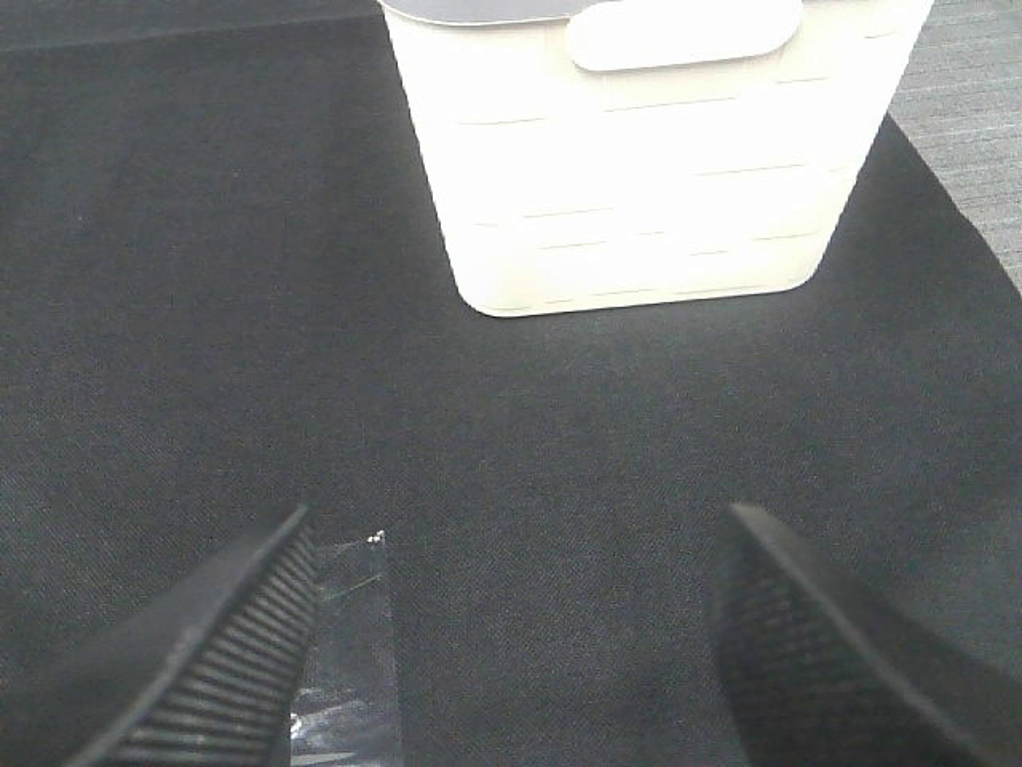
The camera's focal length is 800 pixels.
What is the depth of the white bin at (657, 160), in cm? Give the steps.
Actual size ≈ 21.0 cm
Opposite edges: (422, 158), (864, 158)
Apparent size = 864 - 422 = 442 px
Depth = focal length * actual size / apparent size = 800 * 21.0 / 442 = 38.0 cm
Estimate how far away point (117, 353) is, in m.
0.46
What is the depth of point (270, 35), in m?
0.66
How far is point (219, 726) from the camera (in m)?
0.09
